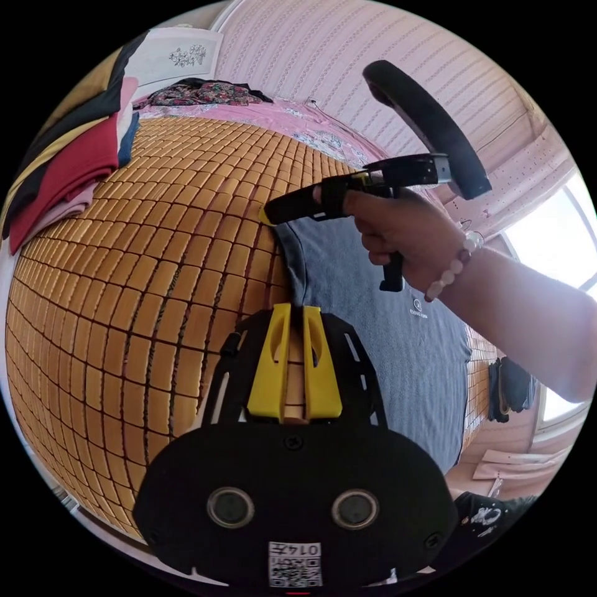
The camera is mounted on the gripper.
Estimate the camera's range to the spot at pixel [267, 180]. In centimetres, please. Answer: Approx. 26.6 centimetres.
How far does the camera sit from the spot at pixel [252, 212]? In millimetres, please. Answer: Approx. 228 millimetres.
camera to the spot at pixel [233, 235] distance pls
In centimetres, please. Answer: Approx. 20.5 centimetres.
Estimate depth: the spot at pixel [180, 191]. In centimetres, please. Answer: Approx. 19.1 centimetres.
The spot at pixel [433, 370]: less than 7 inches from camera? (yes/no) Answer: No.
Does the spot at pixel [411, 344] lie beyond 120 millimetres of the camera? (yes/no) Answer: Yes.
